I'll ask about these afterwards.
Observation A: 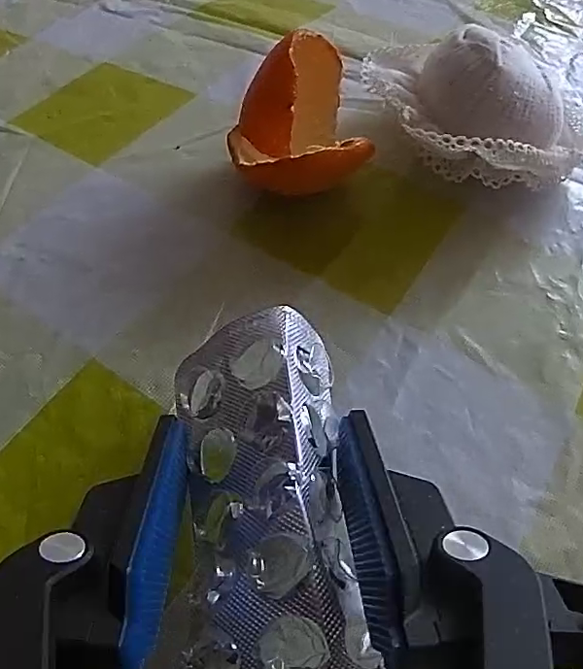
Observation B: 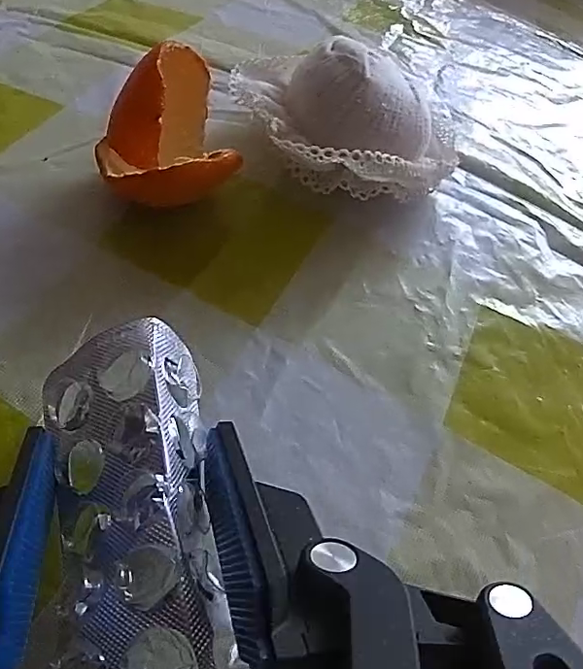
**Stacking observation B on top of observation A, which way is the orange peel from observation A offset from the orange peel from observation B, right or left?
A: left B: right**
B: right

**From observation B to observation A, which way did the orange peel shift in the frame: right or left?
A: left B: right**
B: right

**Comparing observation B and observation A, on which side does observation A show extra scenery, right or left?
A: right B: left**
B: left

